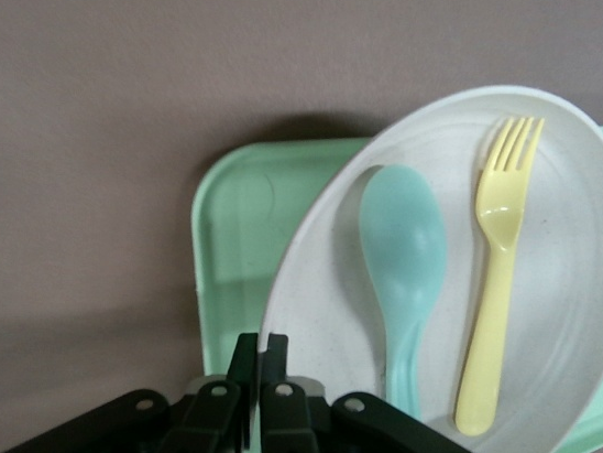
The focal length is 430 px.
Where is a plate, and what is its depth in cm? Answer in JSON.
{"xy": [574, 267], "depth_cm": 21.0}
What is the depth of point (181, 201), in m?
0.186
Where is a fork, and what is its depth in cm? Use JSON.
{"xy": [501, 195], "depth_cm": 18.6}
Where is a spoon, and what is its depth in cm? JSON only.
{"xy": [401, 224], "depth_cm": 16.2}
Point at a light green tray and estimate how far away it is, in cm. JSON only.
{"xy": [254, 196], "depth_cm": 19.4}
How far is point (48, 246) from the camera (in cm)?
16.9
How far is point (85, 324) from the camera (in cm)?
18.0
